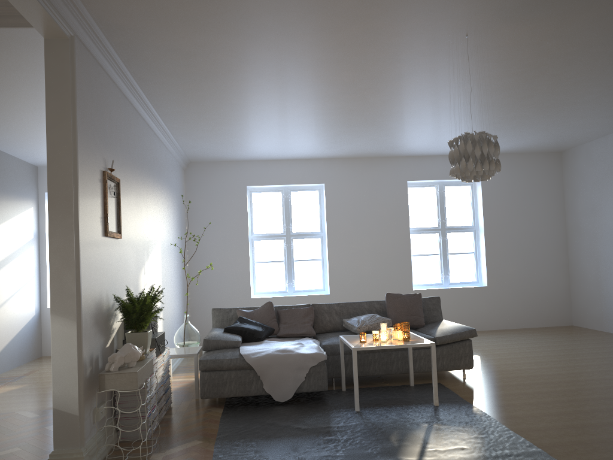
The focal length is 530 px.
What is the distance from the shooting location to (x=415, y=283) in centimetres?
854

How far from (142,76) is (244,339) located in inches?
101

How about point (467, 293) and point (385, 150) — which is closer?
point (385, 150)

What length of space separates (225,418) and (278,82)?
112 inches

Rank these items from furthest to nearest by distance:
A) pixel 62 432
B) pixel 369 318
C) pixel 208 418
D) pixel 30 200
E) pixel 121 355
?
pixel 30 200
pixel 369 318
pixel 208 418
pixel 121 355
pixel 62 432

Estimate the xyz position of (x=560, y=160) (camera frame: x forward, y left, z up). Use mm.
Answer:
(8592, -4113, 1265)

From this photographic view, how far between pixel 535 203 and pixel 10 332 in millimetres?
7856

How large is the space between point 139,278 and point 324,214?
413cm

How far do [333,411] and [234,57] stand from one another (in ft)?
9.40

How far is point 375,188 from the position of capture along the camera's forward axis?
27.2 feet

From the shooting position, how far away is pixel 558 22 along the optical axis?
12.1 ft

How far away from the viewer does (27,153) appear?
6948 mm

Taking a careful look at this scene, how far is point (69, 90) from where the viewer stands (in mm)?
3192

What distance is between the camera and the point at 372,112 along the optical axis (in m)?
5.78

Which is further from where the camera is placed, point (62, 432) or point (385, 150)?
point (385, 150)

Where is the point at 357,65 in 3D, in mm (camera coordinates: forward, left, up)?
(4350, -419, 1416)

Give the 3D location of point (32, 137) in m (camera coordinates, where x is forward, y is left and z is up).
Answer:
(6.17, 3.18, 1.17)

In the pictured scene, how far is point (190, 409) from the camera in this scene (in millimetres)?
4468

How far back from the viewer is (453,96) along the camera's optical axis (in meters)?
5.30

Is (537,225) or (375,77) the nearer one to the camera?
(375,77)

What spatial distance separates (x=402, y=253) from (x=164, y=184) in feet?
12.7

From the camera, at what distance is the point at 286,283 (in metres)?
8.31

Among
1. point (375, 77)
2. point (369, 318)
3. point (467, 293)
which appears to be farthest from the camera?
point (467, 293)
